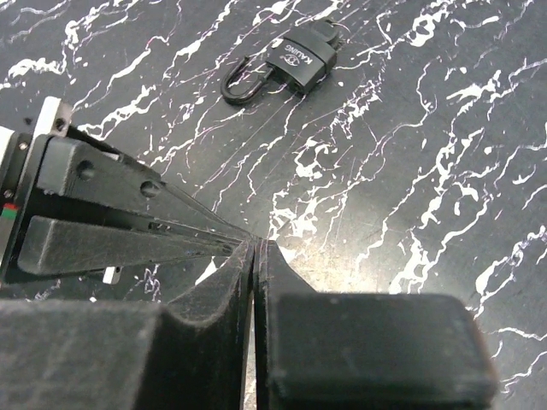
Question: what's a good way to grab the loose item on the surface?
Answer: grip the sides of its blocky body

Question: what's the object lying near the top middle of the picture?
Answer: an open padlock

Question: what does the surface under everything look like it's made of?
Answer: marble or marble-look stone

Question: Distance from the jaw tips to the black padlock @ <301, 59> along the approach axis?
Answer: 23.3 centimetres

